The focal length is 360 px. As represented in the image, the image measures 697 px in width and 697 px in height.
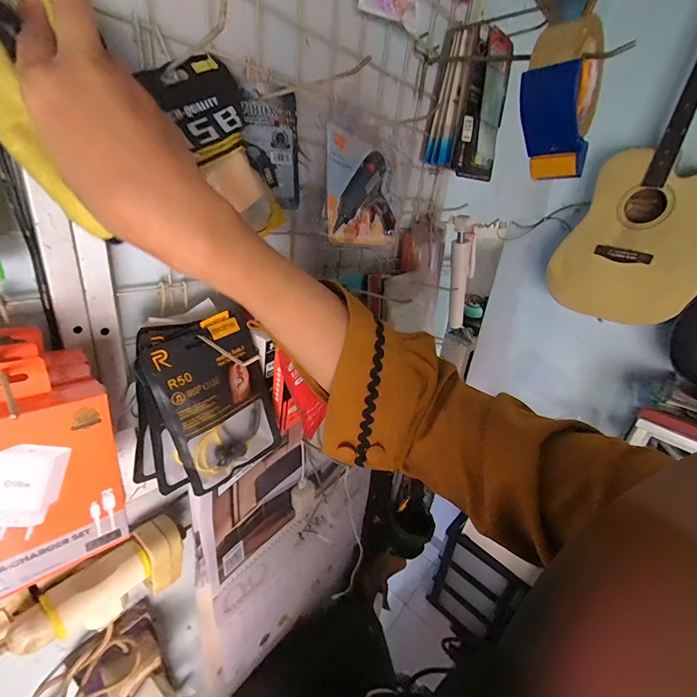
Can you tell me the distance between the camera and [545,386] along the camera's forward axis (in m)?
1.509

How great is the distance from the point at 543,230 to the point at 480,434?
4.369 feet

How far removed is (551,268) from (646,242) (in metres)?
0.264

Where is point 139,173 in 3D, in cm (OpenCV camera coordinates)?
(-10.9, -9.1, 18.8)

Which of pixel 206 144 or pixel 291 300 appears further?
pixel 206 144

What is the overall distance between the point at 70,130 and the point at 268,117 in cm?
21.4

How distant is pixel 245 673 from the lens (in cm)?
70.6

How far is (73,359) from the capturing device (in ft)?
0.944

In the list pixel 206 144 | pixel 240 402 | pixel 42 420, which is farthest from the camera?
pixel 240 402

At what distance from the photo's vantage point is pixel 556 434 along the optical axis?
0.246 meters

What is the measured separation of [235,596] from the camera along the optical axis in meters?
0.589

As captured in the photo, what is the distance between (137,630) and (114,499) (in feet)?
1.099

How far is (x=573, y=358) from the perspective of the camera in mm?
1372

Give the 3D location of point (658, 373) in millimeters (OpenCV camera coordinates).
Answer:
(1040, 84, 1216)

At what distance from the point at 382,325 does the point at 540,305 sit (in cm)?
132.9

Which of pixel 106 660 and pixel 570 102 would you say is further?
pixel 106 660

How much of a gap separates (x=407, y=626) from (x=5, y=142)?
7.401 feet

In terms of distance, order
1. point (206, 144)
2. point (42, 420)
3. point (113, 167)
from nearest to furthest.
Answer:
1. point (113, 167)
2. point (42, 420)
3. point (206, 144)

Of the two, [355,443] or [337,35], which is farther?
[337,35]

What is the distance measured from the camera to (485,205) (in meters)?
1.399

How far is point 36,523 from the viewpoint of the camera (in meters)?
0.230

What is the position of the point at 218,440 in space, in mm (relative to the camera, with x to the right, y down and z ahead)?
(-122, 87, 341)

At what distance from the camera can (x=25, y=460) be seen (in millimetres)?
215
